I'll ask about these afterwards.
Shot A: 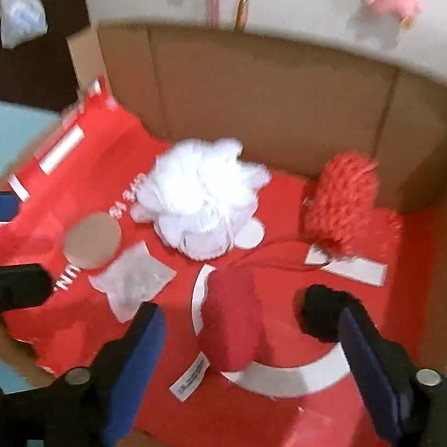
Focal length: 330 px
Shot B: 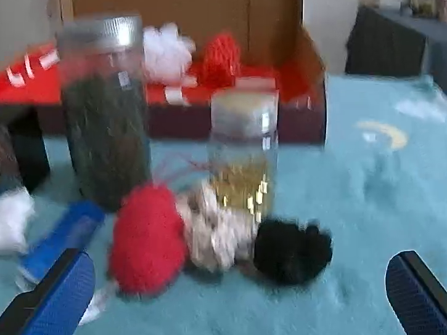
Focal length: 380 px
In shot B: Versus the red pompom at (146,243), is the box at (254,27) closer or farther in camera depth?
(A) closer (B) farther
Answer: (B)
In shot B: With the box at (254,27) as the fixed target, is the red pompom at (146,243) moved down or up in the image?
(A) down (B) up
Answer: (B)
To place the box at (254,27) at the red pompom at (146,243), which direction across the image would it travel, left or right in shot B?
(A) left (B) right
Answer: (A)
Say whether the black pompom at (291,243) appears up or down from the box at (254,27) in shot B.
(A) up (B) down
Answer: (B)
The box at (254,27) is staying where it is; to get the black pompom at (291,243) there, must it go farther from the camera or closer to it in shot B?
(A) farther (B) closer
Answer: (A)
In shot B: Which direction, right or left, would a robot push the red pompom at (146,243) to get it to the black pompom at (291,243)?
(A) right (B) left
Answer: (A)
